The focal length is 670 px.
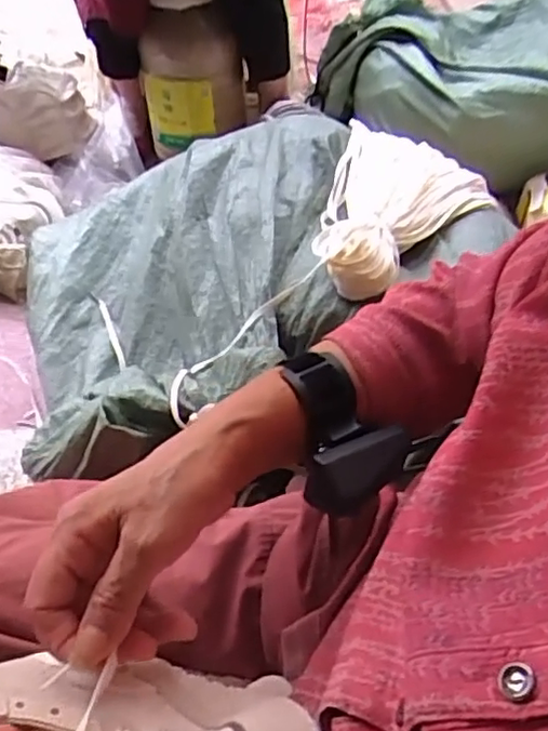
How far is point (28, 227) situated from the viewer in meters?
1.217

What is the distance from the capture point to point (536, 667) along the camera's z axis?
0.222 m

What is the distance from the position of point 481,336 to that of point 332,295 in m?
0.437

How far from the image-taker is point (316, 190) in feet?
3.068

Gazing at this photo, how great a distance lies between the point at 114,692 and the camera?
32.9cm

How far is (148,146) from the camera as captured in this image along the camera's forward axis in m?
1.578

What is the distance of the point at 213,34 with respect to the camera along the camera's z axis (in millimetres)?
1331

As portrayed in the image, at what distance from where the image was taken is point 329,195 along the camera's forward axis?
3.059 feet

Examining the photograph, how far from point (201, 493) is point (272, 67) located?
1260mm

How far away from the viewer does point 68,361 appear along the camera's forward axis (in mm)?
1047

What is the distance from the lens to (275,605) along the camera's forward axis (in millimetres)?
401

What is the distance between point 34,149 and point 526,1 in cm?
115.3

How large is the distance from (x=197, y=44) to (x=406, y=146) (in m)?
0.596

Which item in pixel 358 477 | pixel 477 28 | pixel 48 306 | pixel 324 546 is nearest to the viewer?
pixel 358 477

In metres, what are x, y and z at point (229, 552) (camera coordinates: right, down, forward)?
(-0.028, 0.120, 0.430)

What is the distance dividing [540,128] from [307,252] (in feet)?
2.170

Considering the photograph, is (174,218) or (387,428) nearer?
(387,428)

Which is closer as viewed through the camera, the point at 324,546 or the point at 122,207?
the point at 324,546

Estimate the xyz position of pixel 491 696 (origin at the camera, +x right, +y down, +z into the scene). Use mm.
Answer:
(74, 113, 225)

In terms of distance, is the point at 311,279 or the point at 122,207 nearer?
the point at 311,279

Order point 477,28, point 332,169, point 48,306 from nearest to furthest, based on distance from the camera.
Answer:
point 332,169 → point 48,306 → point 477,28

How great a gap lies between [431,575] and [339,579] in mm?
146

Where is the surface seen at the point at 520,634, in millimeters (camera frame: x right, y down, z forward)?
(88, 96, 234)
